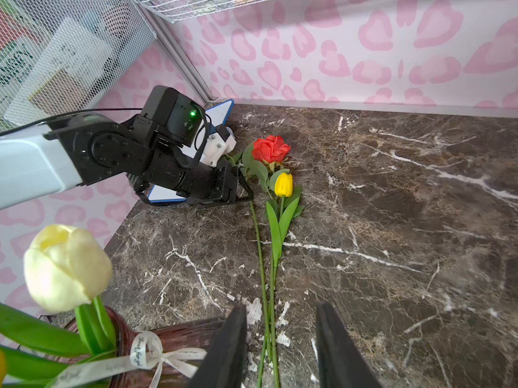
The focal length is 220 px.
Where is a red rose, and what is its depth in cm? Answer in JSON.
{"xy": [271, 150], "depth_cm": 44.8}
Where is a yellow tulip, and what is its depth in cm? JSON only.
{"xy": [284, 182], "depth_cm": 41.4}
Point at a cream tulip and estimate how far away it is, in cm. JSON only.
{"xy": [68, 271], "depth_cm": 11.2}
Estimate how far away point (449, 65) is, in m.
0.368
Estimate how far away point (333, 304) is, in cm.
32.1
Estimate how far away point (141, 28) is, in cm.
48.7
